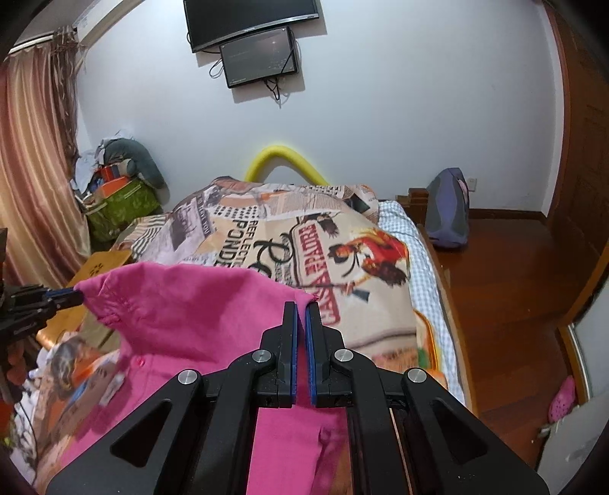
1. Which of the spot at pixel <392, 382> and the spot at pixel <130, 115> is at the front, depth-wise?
The spot at pixel <392, 382>
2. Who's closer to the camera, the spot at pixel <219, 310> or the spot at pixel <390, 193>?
The spot at pixel <219, 310>
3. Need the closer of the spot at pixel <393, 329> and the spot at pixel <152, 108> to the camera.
The spot at pixel <393, 329>
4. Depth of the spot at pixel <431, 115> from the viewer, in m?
1.003m
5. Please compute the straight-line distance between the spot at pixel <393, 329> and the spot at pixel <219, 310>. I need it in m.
0.244m
